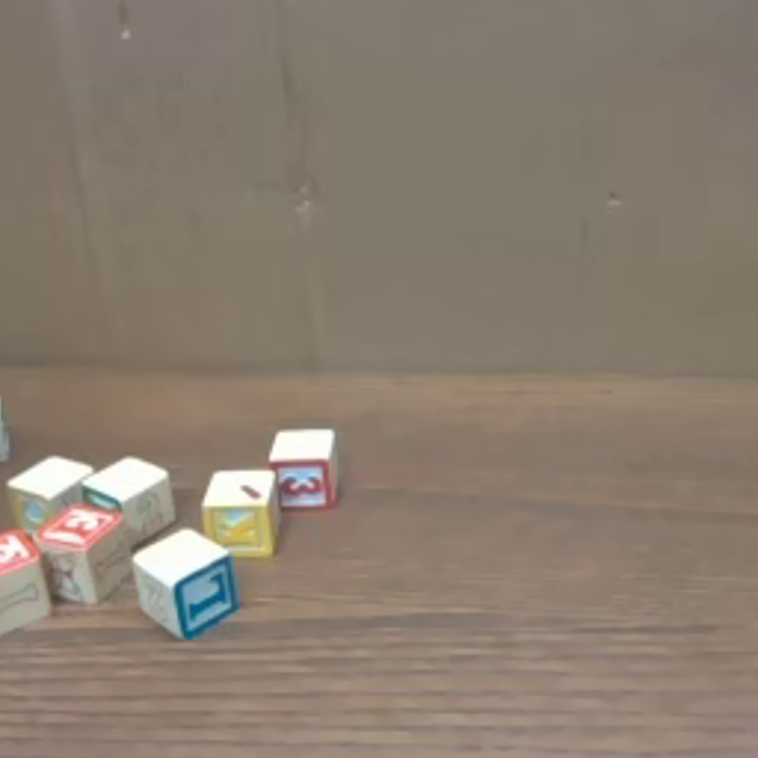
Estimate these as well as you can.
The span of the animal cube at (182, 567) from edge to edge is 41 millimeters.
